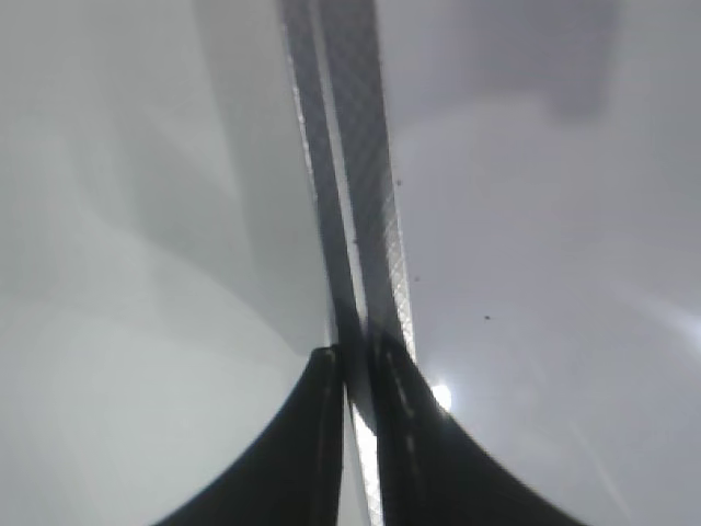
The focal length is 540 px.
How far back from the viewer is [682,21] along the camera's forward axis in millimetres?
138

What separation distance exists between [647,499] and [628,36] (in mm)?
162

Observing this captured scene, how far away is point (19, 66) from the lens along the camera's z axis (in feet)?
0.426

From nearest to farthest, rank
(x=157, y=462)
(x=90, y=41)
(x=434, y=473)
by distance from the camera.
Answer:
(x=434, y=473) < (x=90, y=41) < (x=157, y=462)

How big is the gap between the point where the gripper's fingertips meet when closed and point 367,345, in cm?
1.1

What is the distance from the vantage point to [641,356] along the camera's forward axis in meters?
0.172

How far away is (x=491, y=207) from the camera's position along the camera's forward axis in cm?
15.0

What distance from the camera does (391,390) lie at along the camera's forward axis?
0.317ft

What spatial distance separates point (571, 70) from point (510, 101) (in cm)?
1.6

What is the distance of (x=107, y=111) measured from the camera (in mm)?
133

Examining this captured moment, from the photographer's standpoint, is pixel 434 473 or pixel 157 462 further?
pixel 157 462

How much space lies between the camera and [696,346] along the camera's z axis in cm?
17.3

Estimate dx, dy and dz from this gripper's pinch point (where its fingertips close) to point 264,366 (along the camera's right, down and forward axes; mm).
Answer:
(-29, 6, 47)

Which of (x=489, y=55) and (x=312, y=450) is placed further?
(x=489, y=55)

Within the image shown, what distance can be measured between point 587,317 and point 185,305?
0.393ft

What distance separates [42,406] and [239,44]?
12.3cm

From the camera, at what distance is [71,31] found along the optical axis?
0.413ft

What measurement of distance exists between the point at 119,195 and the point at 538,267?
11.7cm

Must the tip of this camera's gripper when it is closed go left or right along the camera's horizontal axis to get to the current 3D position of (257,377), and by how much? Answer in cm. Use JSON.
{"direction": "left", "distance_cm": 3.1}

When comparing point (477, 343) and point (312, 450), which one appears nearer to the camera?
point (312, 450)

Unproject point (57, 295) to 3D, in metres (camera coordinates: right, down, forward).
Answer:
(-0.081, 0.014, 0.149)

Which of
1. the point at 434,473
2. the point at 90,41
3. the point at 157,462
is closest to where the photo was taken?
the point at 434,473

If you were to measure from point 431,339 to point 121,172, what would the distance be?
0.098m

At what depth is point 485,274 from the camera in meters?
0.156

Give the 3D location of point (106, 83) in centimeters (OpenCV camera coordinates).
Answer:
(-5.9, -3.9, 13.1)

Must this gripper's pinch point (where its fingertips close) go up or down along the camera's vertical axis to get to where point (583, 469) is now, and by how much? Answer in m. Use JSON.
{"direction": "down", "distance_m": 0.046}

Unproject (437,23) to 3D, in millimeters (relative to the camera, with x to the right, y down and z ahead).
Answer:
(21, -54, 132)
